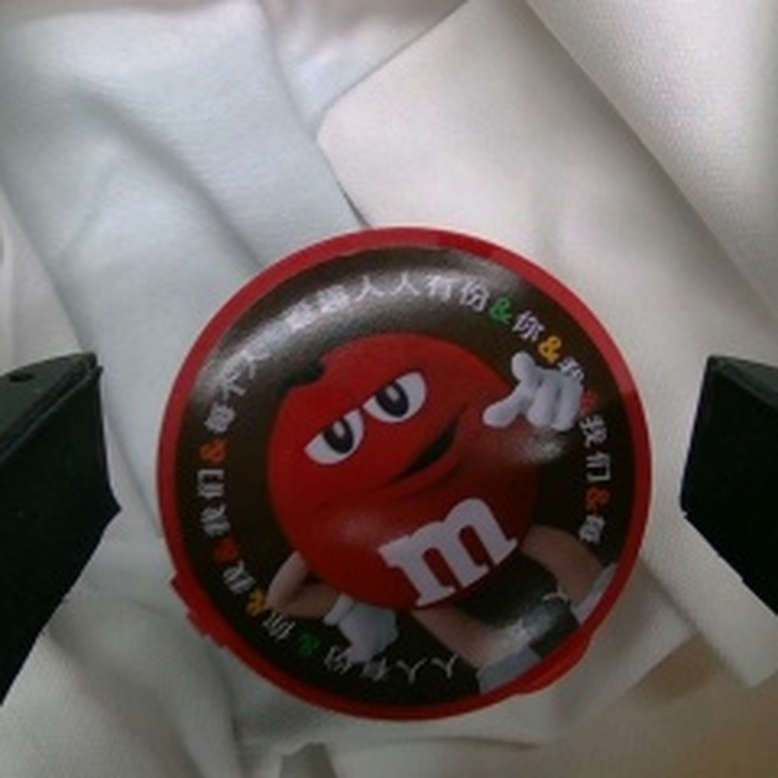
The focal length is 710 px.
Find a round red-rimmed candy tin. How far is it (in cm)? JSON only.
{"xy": [406, 471], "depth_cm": 8.8}
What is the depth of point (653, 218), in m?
0.16
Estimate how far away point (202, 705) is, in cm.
11.9
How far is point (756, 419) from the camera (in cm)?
8.5
